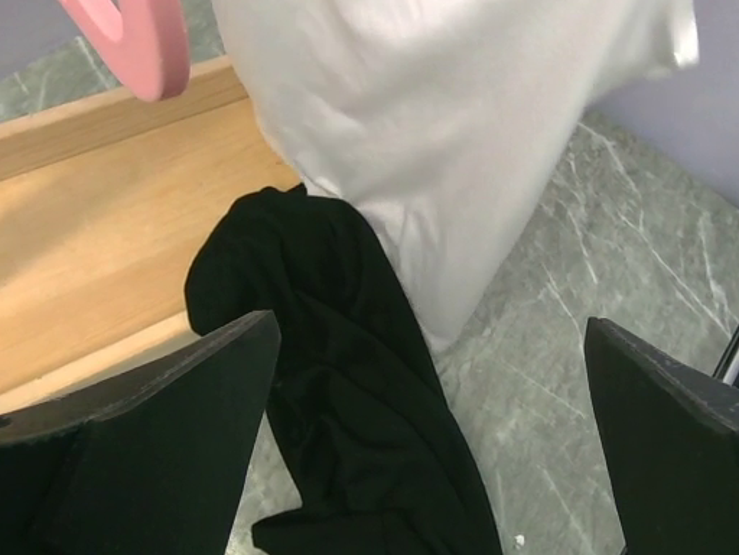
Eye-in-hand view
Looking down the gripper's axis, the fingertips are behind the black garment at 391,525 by 3 cm.
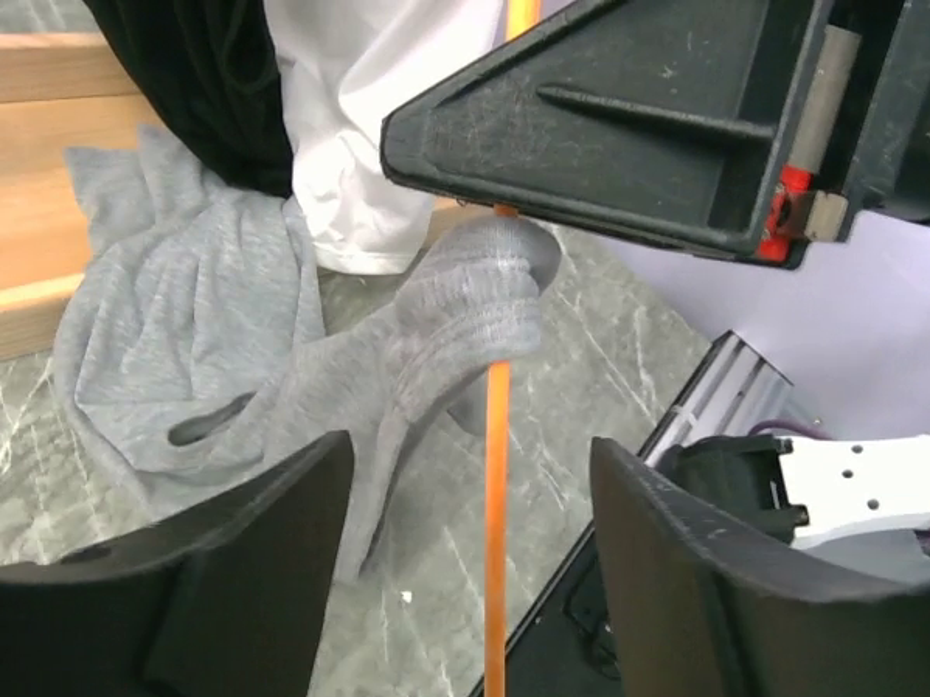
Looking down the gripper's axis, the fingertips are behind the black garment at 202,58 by 28 cm.
